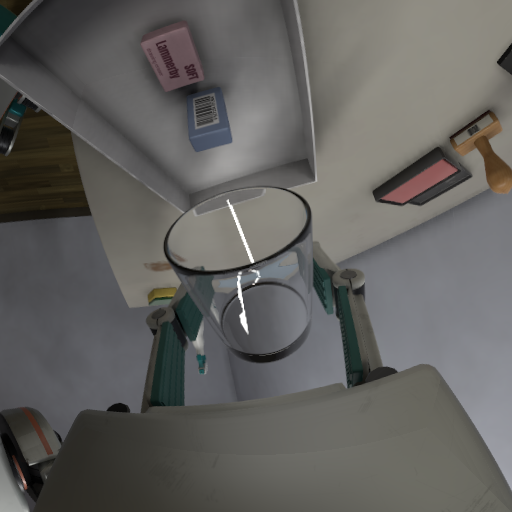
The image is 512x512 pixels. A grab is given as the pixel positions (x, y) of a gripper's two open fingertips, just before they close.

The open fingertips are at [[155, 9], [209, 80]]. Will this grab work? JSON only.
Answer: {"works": false, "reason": "blocked"}

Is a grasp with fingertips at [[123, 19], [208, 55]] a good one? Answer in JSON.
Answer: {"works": false, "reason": "slips"}

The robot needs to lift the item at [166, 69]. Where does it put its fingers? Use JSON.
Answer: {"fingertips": [[133, 68], [219, 39]]}

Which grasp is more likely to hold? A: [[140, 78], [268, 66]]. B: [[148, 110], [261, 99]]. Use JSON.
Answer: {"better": "B", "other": "slips"}

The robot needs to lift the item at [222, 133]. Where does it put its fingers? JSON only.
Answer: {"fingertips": [[167, 111], [243, 97]]}

